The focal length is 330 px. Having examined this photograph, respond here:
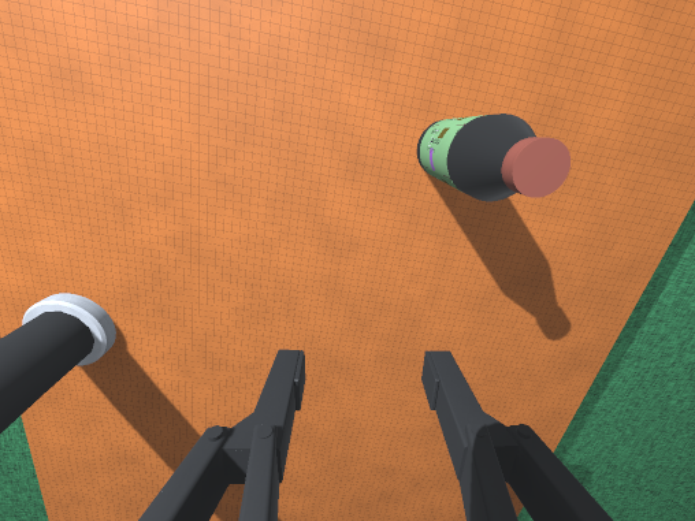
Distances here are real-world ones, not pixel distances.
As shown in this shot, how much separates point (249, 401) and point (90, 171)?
329 mm

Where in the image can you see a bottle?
[493, 157]

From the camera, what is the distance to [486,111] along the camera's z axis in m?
0.321

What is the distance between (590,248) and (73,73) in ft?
1.836

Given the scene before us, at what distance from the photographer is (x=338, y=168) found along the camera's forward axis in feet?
1.120

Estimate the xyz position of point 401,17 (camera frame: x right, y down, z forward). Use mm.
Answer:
(50, -218, 293)

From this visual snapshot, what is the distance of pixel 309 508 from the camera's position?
1.776 feet

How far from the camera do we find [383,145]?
33.3cm

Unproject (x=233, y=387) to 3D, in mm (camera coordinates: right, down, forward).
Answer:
(-151, 170, 447)

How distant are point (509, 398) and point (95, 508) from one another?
2.177 ft

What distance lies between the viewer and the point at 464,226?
0.364m

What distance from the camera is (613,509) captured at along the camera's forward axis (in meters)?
1.963

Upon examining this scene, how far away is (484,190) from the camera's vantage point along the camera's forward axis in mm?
208

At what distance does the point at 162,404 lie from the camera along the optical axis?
45.7 cm
